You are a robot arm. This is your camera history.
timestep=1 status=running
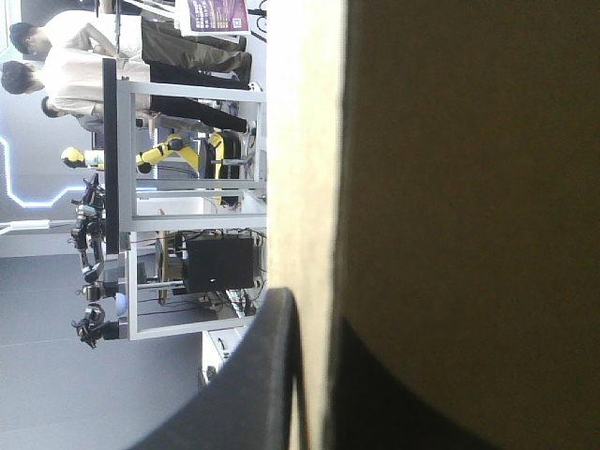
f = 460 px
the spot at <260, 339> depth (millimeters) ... 91
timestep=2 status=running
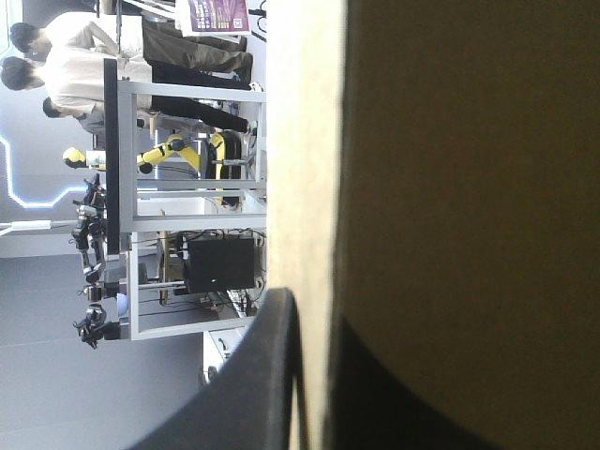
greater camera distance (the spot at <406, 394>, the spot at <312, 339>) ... spot at <312, 339>
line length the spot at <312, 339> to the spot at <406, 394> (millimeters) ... 26
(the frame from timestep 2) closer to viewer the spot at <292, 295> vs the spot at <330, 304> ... spot at <330, 304>
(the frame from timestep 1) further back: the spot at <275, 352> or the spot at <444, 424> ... spot at <275, 352>
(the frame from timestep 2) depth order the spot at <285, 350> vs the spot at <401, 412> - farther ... spot at <285, 350>
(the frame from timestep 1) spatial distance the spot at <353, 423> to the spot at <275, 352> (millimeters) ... 25
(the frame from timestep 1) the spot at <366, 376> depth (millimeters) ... 77
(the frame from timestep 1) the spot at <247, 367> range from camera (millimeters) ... 82
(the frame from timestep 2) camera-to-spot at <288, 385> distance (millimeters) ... 86
